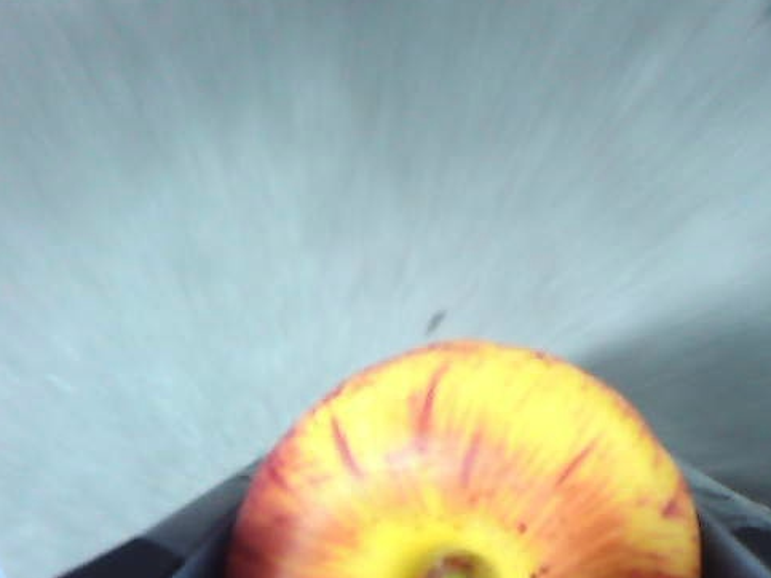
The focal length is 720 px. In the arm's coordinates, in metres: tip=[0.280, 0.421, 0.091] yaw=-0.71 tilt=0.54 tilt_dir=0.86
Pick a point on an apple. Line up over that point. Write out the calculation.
Apple: at (460, 534)
Spot straight below the gripper: (465, 472)
Gap right in the picture ~ 0.000 m
Gap up in the picture ~ -0.006 m
Picture right, in the arm's axes = (cos(yaw), sin(yaw)) = (cos(-0.71), sin(-0.71)) = (0.758, -0.652)
Picture up, in the arm's axes = (-sin(yaw), cos(yaw)) = (0.652, 0.758)
Move = gap right * picture right + gap up * picture up = 0.000 * (0.758, -0.652) + (-0.006) * (0.652, 0.758) = (-0.004, -0.005) m
New position = tip + move = (0.280, 0.421) + (-0.004, -0.005) = (0.276, 0.416) m
Length of the move = sqrt((-0.004)**2 + (-0.005)**2) = 0.006 m
Lined up already (within 0.02 m)? 0.006 < 0.02, so yes
